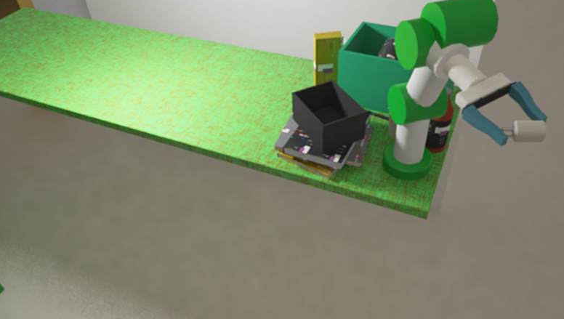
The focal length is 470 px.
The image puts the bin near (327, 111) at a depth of 1.28 m.
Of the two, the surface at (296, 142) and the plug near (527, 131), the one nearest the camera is the plug near (527, 131).
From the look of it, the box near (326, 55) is 1.38 m from the camera.
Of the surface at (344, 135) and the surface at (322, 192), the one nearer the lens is the surface at (344, 135).
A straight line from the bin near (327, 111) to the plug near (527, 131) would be 0.62 m long.
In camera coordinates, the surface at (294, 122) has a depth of 1.29 m.
